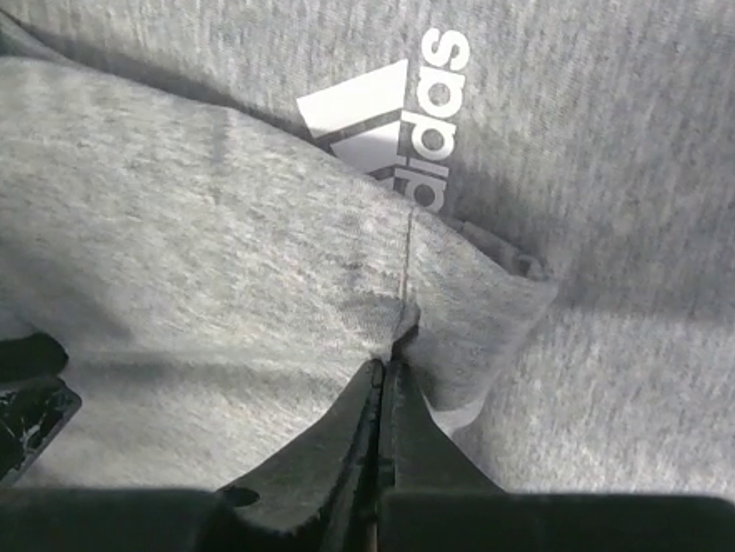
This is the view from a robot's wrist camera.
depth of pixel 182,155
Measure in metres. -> Around 0.165 metres.
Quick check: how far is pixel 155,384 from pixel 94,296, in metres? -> Around 0.039 metres.
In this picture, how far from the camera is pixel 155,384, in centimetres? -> Around 23.0 centimetres.
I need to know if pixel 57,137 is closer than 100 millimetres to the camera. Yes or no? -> No.
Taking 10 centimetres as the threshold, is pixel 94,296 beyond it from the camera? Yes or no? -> Yes.
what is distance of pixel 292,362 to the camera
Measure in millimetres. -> Around 193 millimetres.
